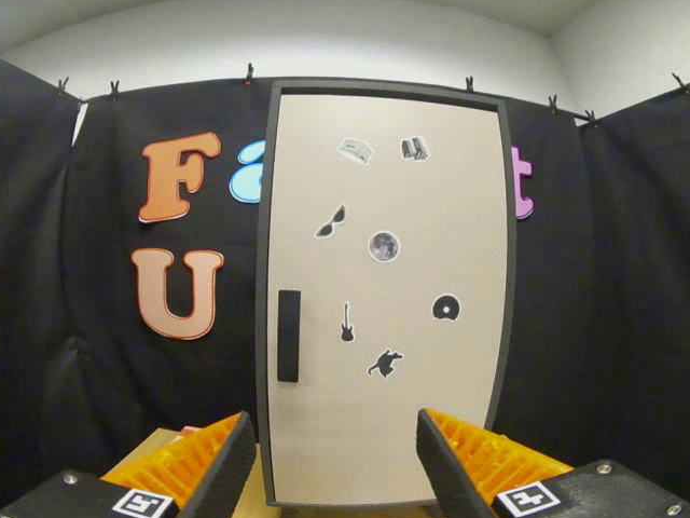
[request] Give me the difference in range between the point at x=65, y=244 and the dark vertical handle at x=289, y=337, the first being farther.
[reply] 0.477 m
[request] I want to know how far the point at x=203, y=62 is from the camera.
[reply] 1.157 m
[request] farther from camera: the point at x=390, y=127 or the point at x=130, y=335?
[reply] the point at x=130, y=335
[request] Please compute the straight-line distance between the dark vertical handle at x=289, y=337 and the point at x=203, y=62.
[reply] 1.363 m
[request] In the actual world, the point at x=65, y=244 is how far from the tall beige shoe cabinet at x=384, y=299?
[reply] 1.116 m
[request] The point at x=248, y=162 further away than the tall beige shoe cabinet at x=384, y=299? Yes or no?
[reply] yes
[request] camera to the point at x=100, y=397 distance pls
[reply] 0.899 m
